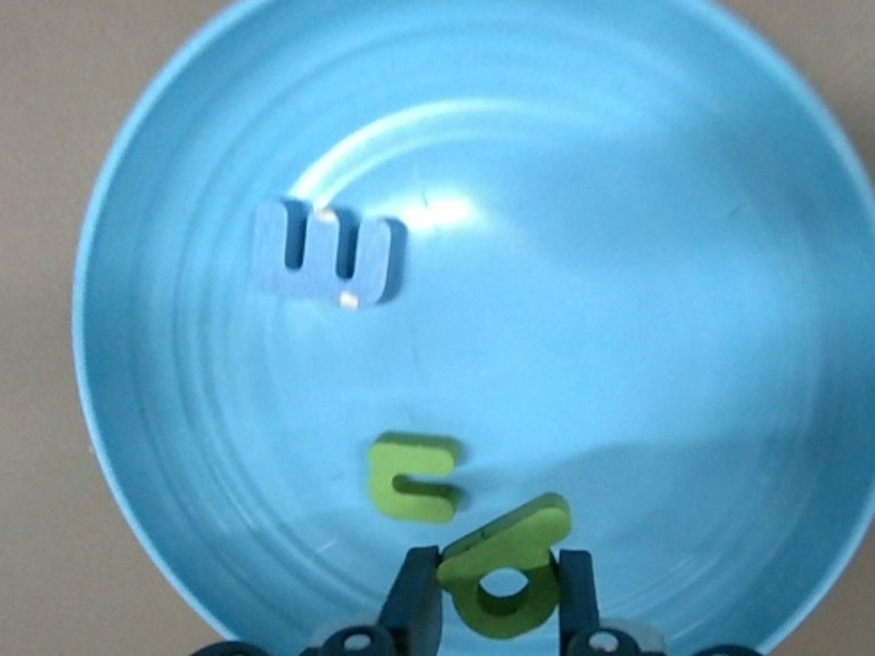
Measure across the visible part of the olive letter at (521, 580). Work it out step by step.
Actual span ≈ 2.5 cm
Opposite edges: (492, 523), (544, 622)
Apparent span = √((544 − 492)² + (622 − 523)²) = 112 px
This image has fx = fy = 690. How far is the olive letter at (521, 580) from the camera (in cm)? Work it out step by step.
Distance from the camera = focal length × actual span ÷ apparent span = 690 × 2.5 ÷ 112 = 15.4 cm
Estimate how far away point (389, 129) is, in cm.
17.2
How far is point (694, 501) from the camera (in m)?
0.188
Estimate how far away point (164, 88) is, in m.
0.151
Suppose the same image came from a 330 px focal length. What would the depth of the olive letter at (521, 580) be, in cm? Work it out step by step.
Distance from the camera = focal length × actual span ÷ apparent span = 330 × 2.5 ÷ 112 = 7.4 cm
